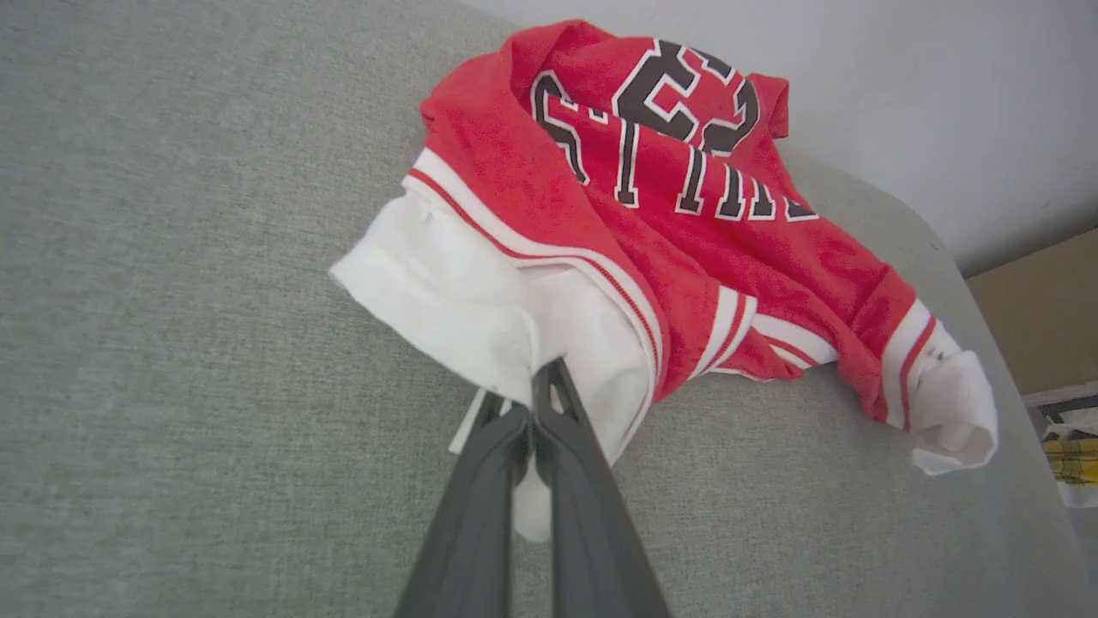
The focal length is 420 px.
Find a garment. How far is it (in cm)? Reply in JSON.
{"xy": [604, 237], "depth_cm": 14.5}
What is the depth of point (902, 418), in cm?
20.2
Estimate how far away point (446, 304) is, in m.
0.117
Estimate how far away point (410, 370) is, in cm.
14.1
